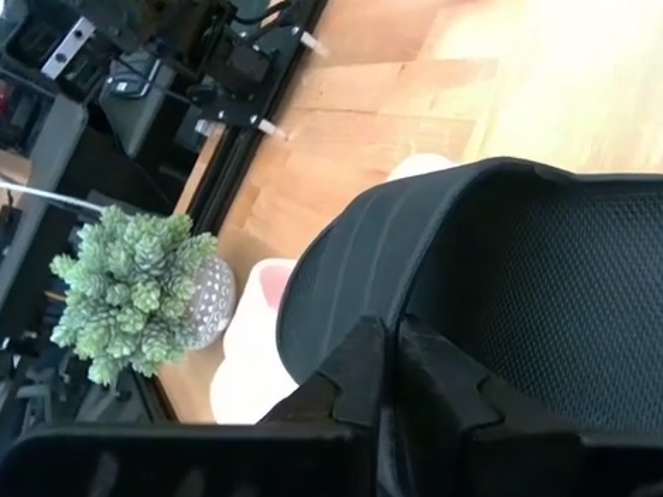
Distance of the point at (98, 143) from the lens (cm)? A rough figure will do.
around 75 centimetres
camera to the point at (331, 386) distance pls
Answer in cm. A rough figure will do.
around 7 centimetres
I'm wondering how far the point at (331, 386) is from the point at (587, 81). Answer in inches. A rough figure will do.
around 8 inches
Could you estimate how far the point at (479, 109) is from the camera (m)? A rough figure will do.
around 0.30 metres
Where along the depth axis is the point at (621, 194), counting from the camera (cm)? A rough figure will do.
around 14 centimetres
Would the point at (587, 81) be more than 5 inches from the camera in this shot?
yes
